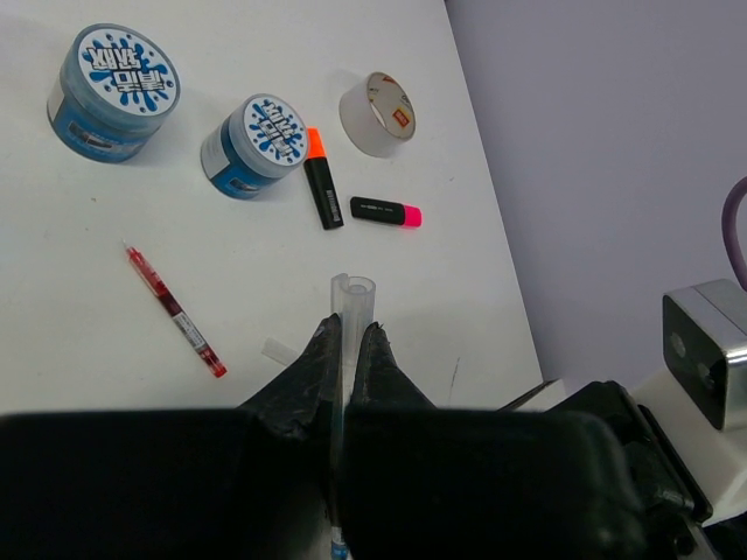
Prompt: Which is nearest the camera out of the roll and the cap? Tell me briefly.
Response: The cap, it seems.

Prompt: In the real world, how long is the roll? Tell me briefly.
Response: Roughly 9.1 centimeters at its longest.

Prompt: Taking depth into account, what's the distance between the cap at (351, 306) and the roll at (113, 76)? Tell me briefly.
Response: roughly 24.6 centimeters

